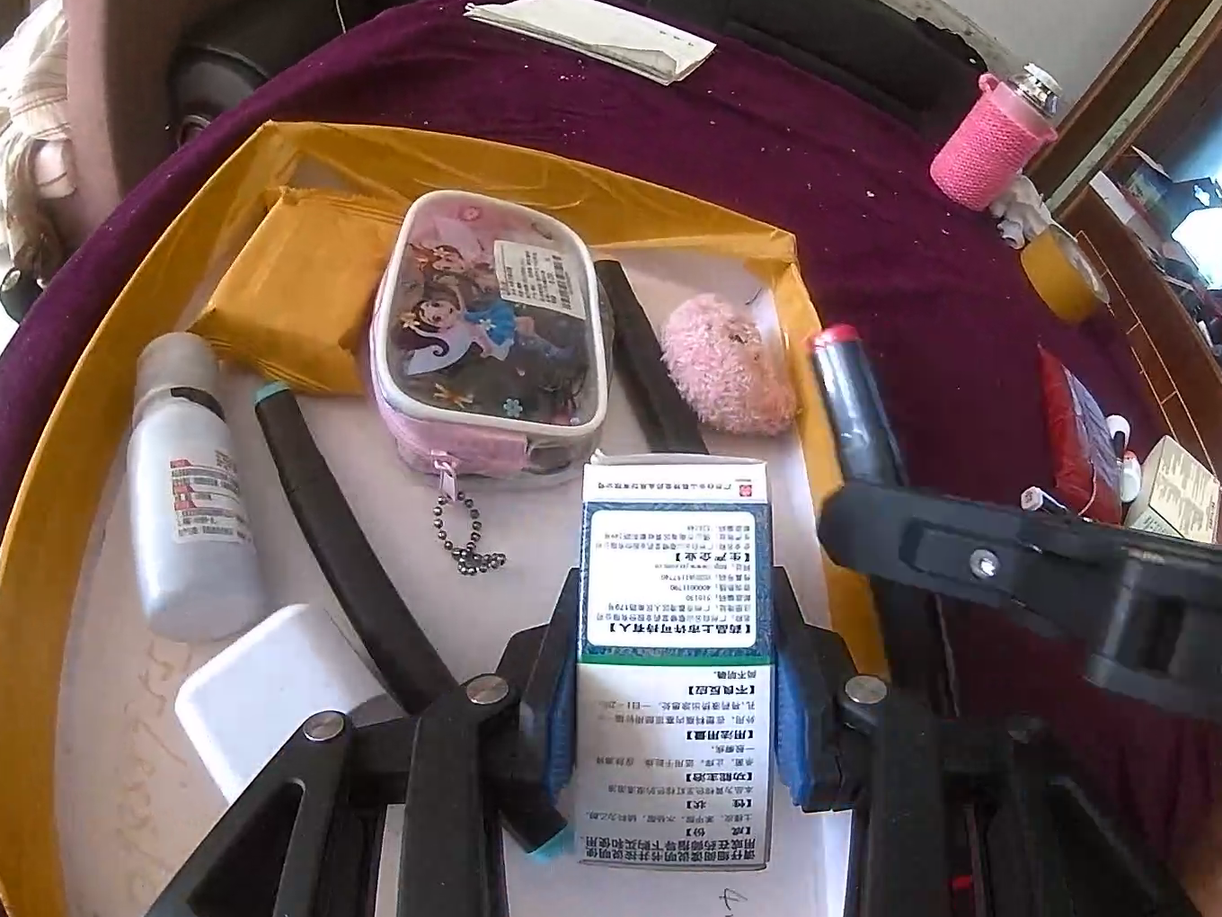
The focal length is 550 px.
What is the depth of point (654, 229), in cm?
20.3
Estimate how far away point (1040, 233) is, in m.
0.452
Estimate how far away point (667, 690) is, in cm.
8.5
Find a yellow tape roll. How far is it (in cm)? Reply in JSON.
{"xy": [1063, 276], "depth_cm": 42.8}
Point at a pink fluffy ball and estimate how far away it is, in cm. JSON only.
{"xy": [728, 379], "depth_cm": 17.6}
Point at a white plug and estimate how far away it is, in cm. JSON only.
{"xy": [268, 693], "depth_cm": 6.9}
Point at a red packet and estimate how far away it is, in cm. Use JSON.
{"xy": [1073, 422], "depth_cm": 29.4}
